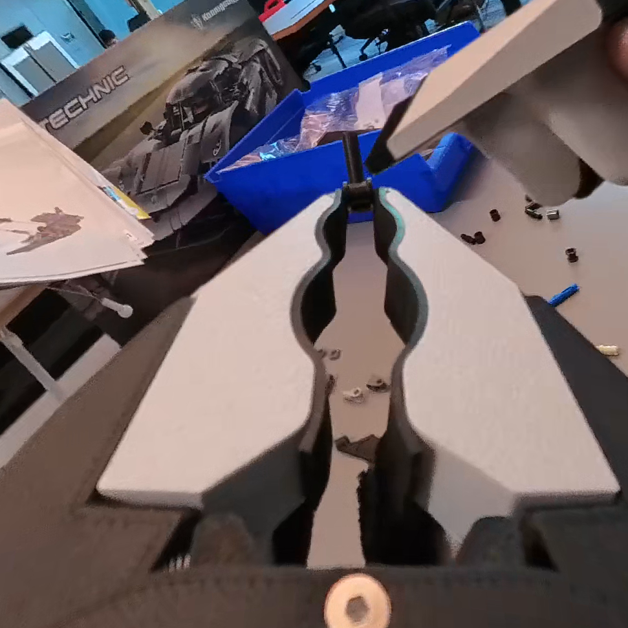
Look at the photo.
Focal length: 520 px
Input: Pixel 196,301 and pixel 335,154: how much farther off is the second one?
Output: 38 cm
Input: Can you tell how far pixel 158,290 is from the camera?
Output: 61 cm
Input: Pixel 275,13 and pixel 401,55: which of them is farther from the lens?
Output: pixel 275,13
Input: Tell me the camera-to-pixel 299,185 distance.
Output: 54 cm
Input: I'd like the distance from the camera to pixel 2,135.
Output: 50 cm
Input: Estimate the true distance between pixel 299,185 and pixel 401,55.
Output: 21 cm
